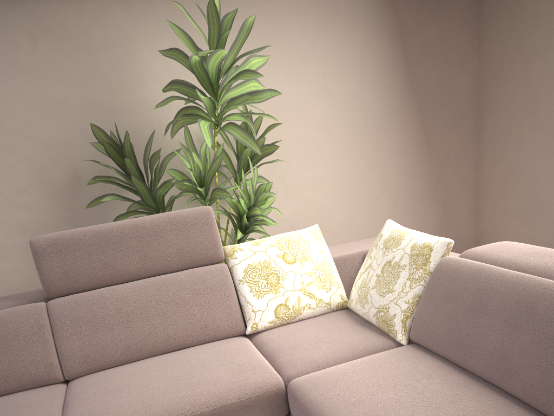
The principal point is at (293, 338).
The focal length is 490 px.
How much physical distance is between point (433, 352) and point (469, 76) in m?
2.60

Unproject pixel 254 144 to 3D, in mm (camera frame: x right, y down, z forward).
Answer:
(-187, -918, 2320)

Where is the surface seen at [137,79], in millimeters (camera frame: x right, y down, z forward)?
(-877, -1454, 2748)

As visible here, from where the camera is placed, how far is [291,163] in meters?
3.19

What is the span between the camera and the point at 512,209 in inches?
136

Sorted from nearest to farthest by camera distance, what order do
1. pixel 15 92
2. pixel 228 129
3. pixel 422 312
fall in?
pixel 422 312, pixel 228 129, pixel 15 92

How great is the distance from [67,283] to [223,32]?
4.24 feet

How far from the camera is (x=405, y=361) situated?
174 centimetres

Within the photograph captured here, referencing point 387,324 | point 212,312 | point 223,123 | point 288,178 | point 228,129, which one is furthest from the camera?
point 288,178

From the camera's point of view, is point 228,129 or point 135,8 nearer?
point 228,129

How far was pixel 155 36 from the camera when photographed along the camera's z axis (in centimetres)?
271

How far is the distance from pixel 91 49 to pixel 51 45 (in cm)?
20

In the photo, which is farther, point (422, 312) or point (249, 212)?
point (249, 212)

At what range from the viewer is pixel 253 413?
177 cm

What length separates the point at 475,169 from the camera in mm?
3676

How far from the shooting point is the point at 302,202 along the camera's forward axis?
330 centimetres

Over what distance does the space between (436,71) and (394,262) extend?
2.09 meters

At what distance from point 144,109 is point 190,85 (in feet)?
2.27

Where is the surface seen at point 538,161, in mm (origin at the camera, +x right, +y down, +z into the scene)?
(1573, -1138, 3149)

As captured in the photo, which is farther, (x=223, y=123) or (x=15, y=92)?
(x=223, y=123)

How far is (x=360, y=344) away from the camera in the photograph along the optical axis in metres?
1.94

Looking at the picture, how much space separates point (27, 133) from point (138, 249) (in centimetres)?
116

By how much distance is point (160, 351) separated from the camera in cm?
212
